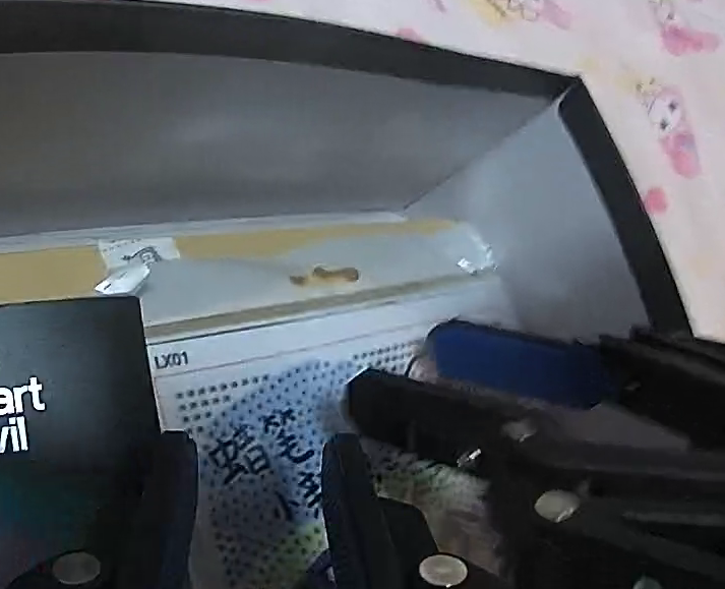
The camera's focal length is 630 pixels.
Locate a black container and estimate the distance from the camera (cm). It may not be in the frame, in which case answer skip.

(96, 37), 11.1 cm

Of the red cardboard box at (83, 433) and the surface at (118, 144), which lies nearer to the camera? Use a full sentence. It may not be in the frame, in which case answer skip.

skip

Please report the distance between the lens and the surface at (479, 140). Use a full sentence.

The surface at (479, 140) sits 24.4 cm from the camera.

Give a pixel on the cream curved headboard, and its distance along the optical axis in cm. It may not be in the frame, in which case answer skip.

skip

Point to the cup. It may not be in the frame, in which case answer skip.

skip

